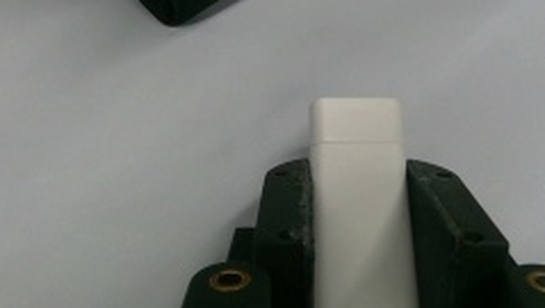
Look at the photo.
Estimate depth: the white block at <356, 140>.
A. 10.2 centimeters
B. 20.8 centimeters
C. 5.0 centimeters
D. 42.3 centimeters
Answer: A.
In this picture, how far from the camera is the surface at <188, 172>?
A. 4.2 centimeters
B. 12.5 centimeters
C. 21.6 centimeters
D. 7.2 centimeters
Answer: B.
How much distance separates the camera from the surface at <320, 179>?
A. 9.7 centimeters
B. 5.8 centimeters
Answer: A.
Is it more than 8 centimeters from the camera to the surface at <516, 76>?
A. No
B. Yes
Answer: B.
